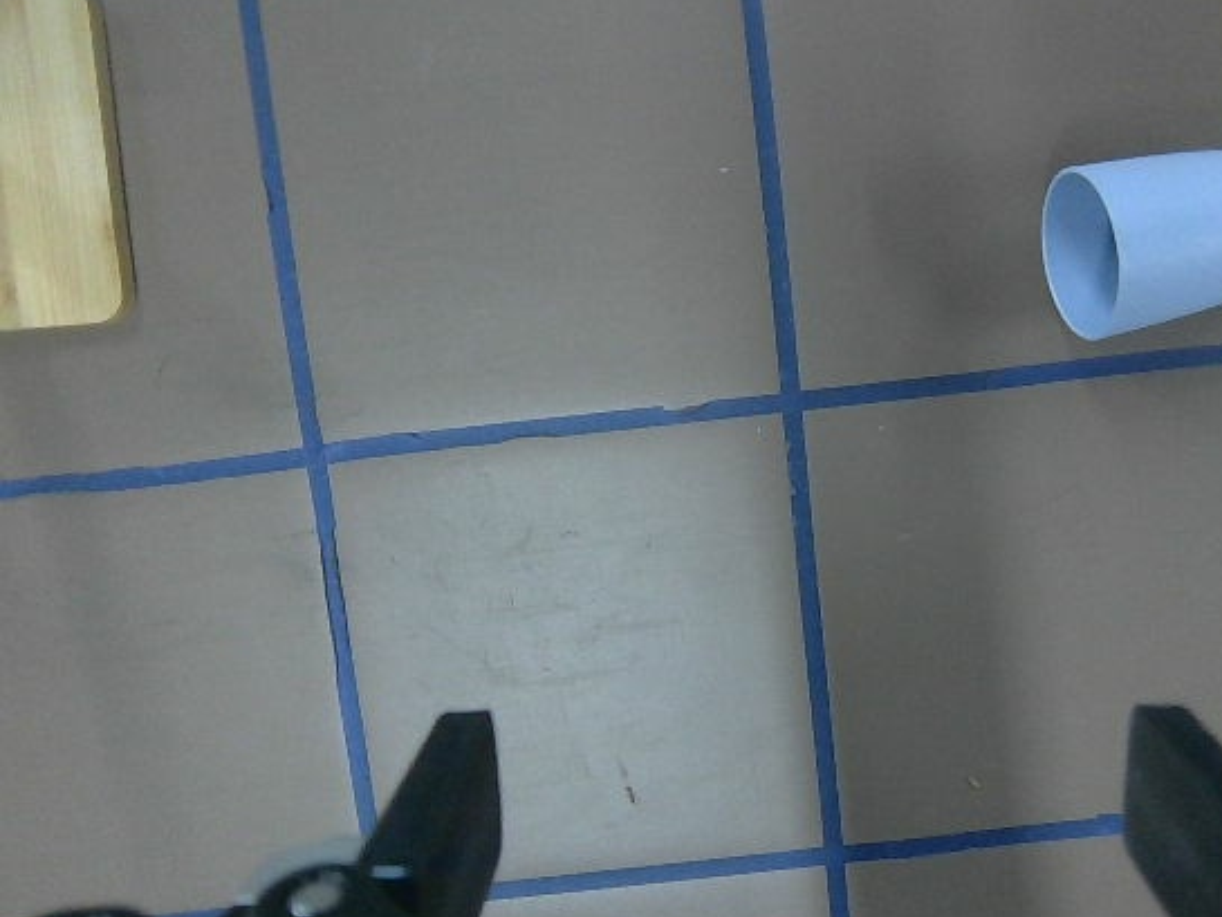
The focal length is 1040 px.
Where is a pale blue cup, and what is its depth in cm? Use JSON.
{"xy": [1153, 238], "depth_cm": 44.6}
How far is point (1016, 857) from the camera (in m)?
0.534
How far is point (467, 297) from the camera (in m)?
0.520
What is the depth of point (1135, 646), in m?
0.531
